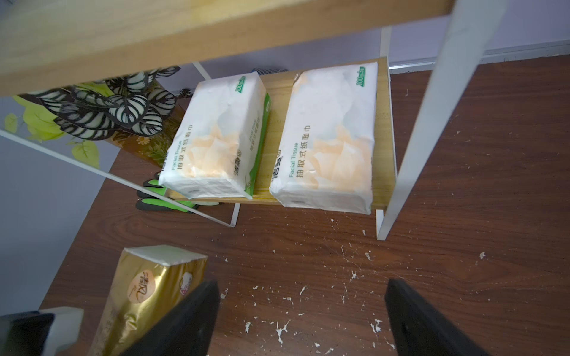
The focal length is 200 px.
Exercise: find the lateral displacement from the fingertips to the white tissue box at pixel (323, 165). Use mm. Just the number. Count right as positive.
20

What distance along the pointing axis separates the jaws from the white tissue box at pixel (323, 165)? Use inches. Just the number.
3.8

